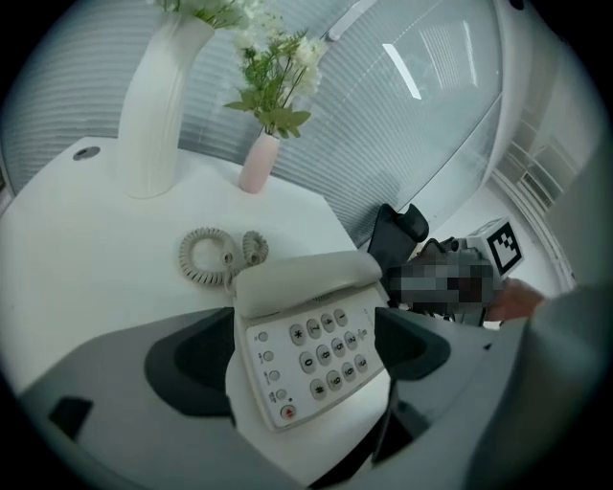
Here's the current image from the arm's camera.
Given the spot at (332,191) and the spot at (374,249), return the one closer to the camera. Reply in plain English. The spot at (332,191) is closest.
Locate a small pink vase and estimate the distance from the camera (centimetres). (257,164), 25 cm
